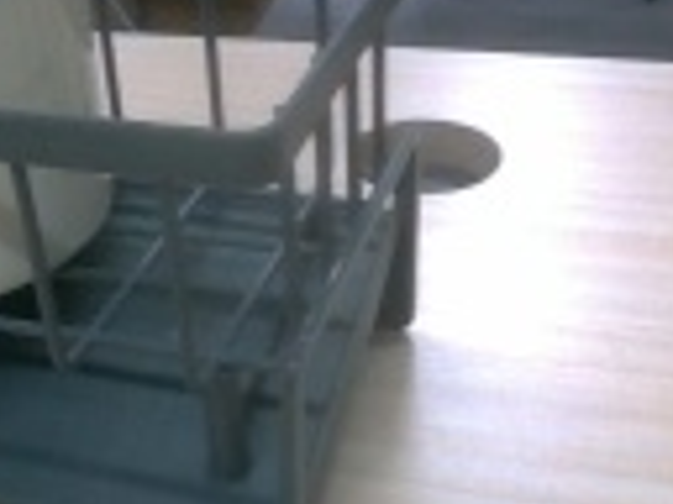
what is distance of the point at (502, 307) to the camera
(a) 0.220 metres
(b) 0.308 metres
b
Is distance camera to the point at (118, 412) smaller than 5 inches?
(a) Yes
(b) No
b
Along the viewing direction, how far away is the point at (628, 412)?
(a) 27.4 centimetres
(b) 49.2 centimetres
a
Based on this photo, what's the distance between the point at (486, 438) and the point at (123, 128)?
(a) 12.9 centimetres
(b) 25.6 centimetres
a
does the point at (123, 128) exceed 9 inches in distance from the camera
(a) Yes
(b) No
b
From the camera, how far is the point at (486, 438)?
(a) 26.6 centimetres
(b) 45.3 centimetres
a
